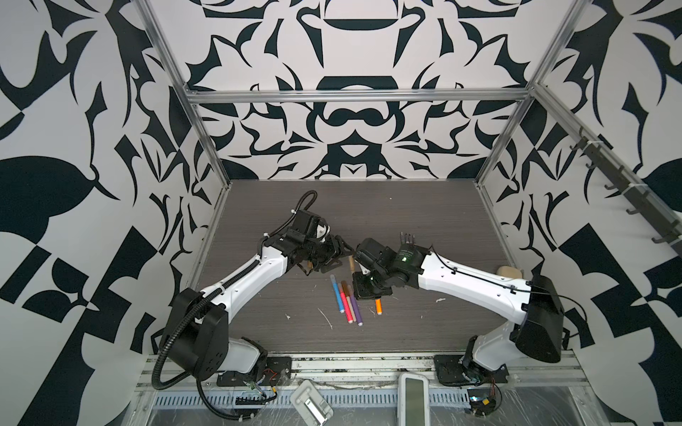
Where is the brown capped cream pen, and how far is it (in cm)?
(344, 284), 91.6 cm
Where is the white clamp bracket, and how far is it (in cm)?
(306, 397), 69.2 cm
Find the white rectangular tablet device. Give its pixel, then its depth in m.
(413, 392), 0.682 m
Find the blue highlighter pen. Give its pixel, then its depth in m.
(341, 309), 0.857 m
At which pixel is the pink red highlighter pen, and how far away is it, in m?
(348, 312), 0.848 m
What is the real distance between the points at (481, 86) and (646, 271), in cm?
69.3
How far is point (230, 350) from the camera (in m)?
0.53
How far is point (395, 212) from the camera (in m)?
1.12
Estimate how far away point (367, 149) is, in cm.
115.4
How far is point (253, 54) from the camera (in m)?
0.85
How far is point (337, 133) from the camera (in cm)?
109.1
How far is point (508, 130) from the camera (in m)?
1.05
